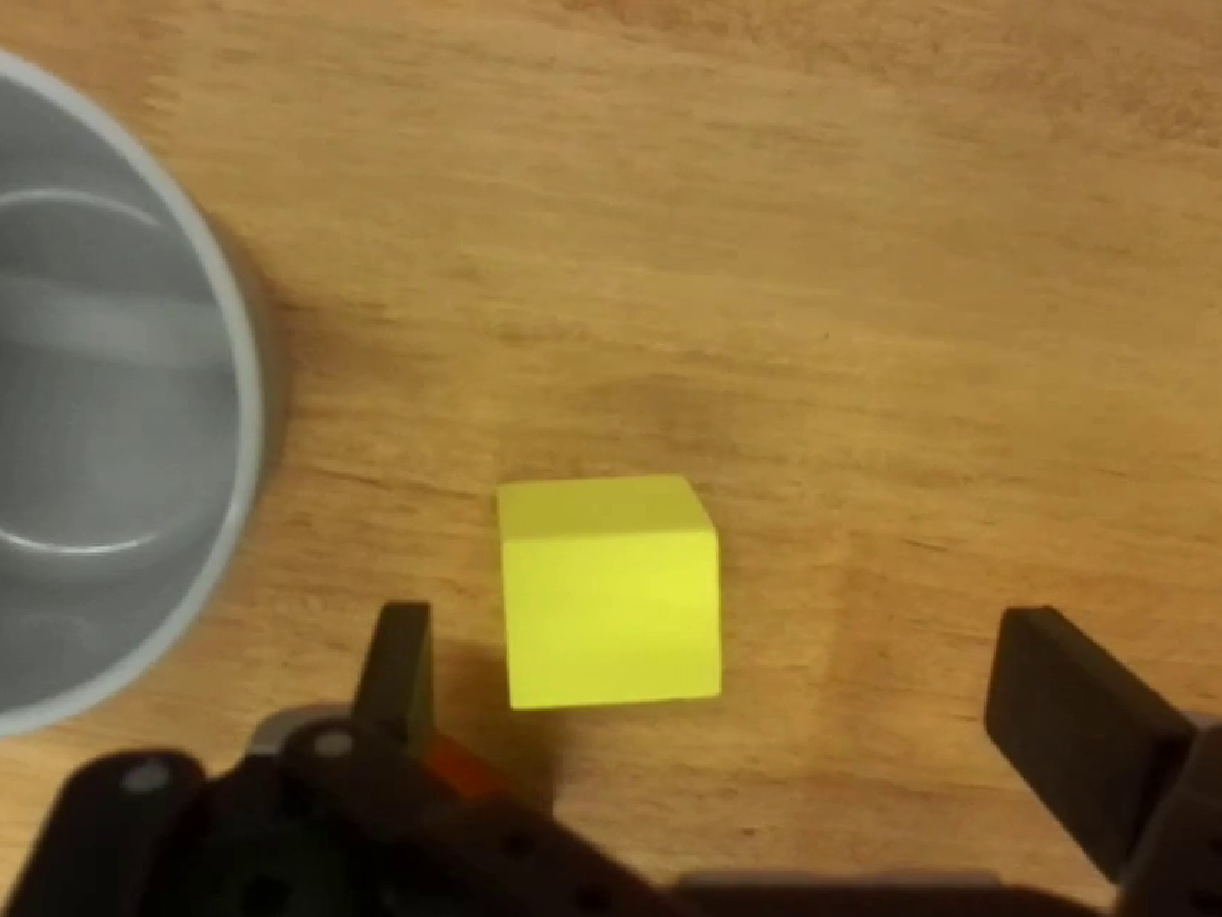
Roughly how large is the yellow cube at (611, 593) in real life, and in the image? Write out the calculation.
Physical size ≈ 3.9 cm
Edge pixels: (604, 479), (618, 702)
Apparent size = √((618 − 604)² + (702 − 479)²) = 223 px
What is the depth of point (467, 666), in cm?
19.6
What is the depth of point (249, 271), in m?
0.163
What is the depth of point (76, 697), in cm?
13.2
